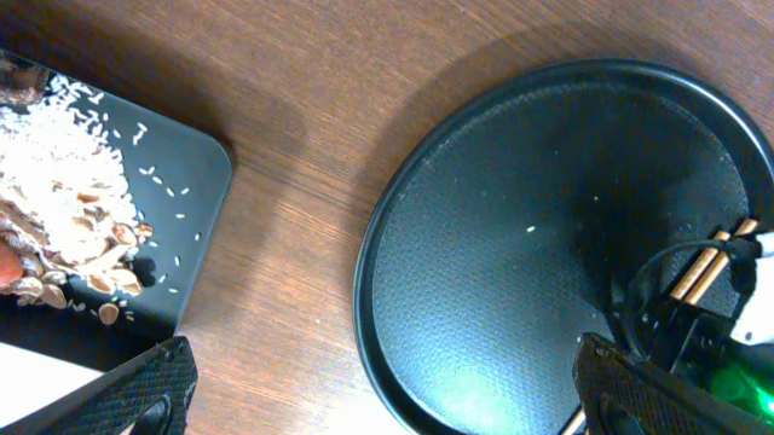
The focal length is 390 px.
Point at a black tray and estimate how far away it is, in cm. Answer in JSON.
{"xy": [593, 167], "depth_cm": 31.2}
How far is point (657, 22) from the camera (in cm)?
29.1
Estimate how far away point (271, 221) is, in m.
0.30
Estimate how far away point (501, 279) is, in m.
0.33
